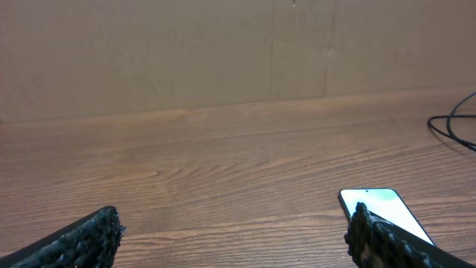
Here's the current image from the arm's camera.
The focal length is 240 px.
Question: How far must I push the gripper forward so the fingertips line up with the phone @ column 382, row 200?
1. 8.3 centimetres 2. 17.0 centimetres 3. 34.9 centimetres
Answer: 2

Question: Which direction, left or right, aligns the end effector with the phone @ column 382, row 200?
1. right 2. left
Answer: 1

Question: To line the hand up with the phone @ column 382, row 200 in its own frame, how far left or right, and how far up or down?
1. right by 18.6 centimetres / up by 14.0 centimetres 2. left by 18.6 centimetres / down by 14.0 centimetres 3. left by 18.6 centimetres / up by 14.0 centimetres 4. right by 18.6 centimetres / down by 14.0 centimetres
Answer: 4

